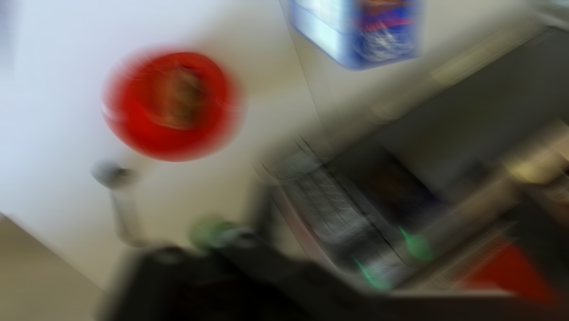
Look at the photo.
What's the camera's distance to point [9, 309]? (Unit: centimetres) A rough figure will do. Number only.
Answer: 88
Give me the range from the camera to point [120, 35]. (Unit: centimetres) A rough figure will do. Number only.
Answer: 51
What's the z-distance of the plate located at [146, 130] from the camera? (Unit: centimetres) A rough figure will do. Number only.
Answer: 56
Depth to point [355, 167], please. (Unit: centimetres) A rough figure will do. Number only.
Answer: 61
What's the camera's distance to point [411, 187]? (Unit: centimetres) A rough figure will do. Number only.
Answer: 56
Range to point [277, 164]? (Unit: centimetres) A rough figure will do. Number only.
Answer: 66
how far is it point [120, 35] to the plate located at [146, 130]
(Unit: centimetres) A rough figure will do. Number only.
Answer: 12
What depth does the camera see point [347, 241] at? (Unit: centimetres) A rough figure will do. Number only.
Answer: 53
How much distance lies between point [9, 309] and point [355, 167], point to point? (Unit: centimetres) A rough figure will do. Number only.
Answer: 74
